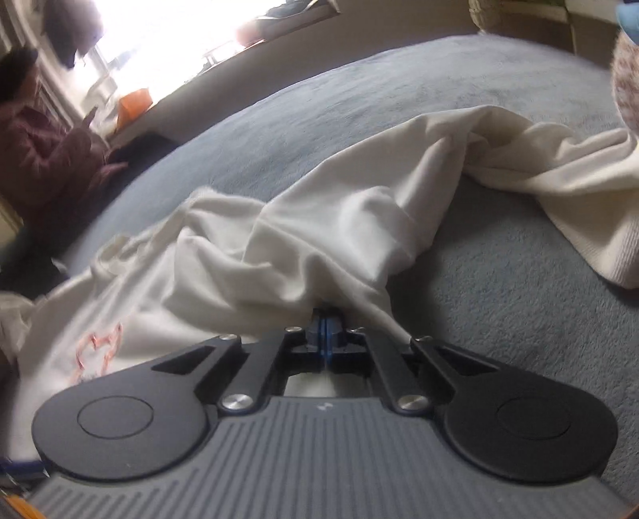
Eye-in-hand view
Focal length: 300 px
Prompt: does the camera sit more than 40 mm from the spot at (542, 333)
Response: Yes.

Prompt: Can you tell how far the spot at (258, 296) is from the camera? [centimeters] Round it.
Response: Roughly 14 cm.

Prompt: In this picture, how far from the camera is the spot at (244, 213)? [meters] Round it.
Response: Roughly 0.22 m.

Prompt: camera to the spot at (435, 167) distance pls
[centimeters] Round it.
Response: Roughly 14 cm.

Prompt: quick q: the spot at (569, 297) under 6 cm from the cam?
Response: No.

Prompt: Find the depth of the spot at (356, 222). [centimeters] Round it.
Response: Roughly 13 cm.

